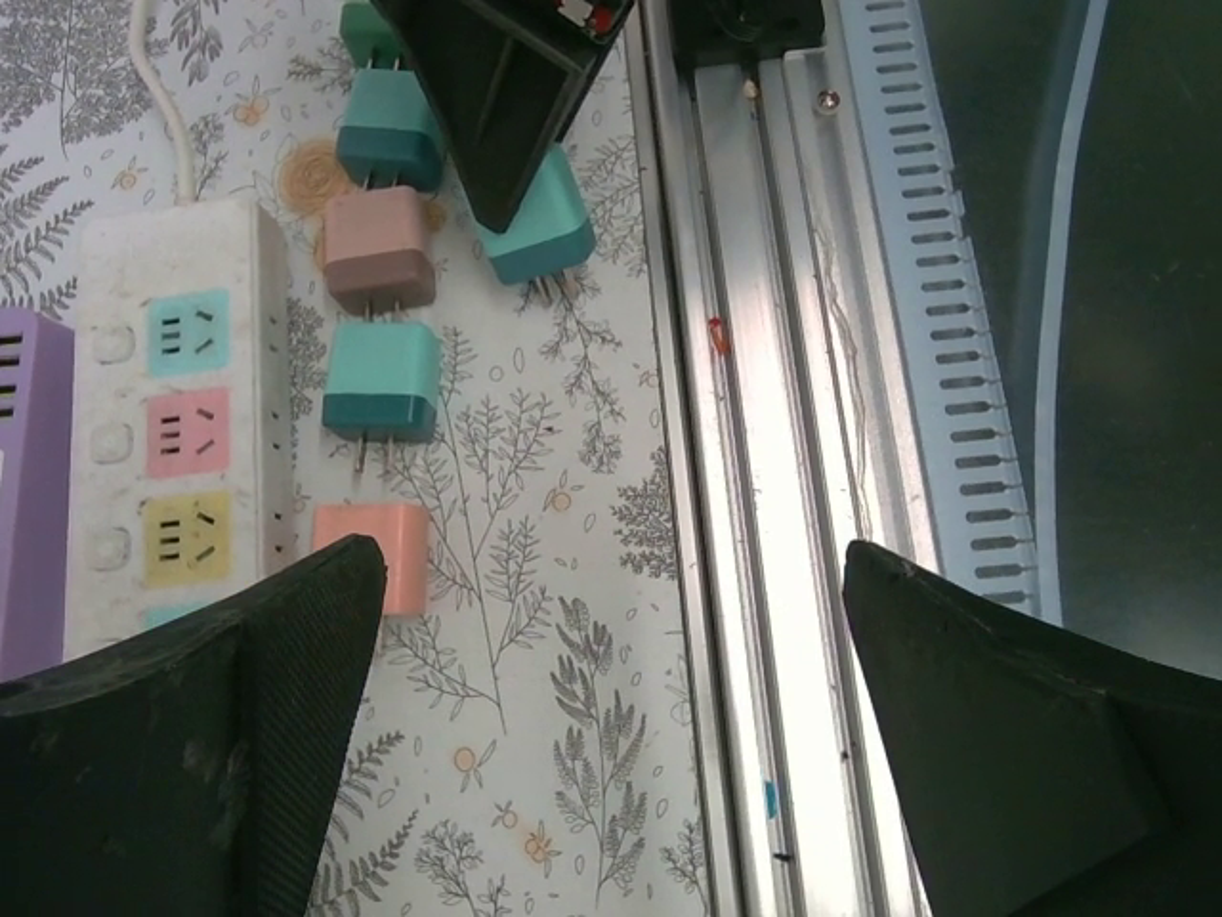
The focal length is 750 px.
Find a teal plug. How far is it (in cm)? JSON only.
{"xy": [548, 237], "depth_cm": 29.7}
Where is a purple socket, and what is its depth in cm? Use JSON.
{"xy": [35, 344], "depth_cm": 30.4}
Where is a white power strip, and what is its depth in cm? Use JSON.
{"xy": [180, 511], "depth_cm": 28.5}
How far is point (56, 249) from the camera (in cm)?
34.7
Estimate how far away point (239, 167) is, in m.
0.351
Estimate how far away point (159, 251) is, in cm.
30.9
